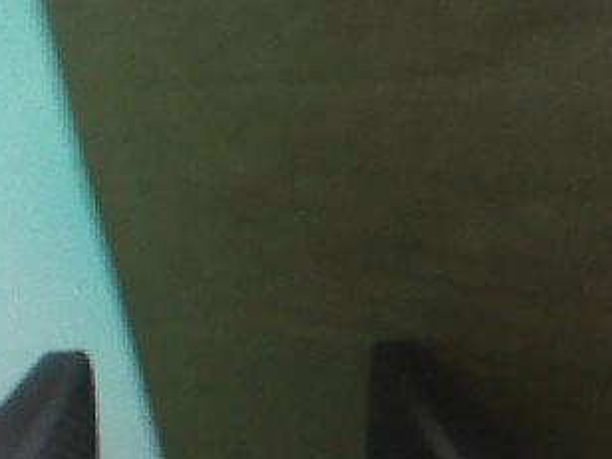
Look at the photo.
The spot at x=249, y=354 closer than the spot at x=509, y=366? nope
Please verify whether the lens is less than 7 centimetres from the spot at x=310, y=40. nope
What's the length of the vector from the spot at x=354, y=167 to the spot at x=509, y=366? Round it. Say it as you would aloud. three centimetres
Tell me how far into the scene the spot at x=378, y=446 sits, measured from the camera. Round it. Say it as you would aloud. eleven centimetres
